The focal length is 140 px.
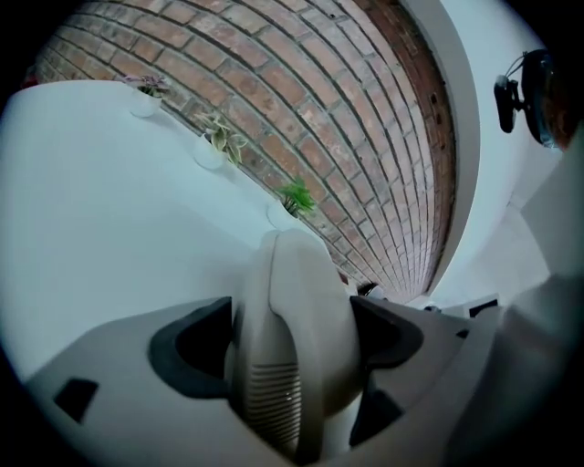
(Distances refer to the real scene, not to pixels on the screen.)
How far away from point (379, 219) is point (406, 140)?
29.3cm

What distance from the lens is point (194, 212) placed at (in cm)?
13.7

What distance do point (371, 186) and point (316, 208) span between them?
0.19 metres

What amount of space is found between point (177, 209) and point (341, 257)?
1.996 feet

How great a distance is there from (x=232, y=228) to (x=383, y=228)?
58.3 cm

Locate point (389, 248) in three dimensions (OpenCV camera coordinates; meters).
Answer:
(0.503, 0.082, 0.631)

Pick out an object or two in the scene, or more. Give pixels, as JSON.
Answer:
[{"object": "handset", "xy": [301, 284]}]

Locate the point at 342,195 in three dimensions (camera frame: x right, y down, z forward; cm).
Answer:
(15.3, -11.4, 39.8)

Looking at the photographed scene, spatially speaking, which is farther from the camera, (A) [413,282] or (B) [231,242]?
(A) [413,282]

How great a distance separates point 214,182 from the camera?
0.646 feet

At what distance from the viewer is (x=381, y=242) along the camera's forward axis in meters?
0.58

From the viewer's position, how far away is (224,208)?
183 mm

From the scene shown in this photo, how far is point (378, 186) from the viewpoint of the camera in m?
0.39

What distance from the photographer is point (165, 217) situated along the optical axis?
0.340 ft

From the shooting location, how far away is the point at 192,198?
143 mm

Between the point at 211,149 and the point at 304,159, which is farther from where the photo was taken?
the point at 304,159

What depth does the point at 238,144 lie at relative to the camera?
0.624 feet
